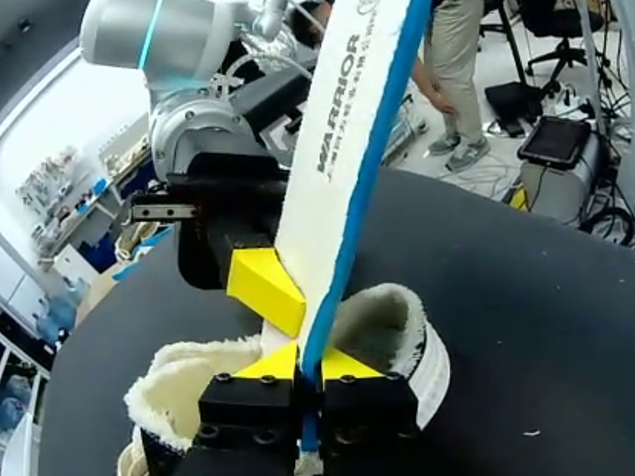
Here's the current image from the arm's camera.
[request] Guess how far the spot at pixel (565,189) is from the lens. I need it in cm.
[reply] 73.3 centimetres
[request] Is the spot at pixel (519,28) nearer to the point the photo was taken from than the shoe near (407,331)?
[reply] nope
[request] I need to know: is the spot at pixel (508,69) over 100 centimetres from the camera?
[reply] yep
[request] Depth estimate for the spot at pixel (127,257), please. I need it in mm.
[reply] 1133 millimetres
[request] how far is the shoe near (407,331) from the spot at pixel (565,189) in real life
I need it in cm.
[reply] 91.6 centimetres
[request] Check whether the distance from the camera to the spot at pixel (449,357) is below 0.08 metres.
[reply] nope
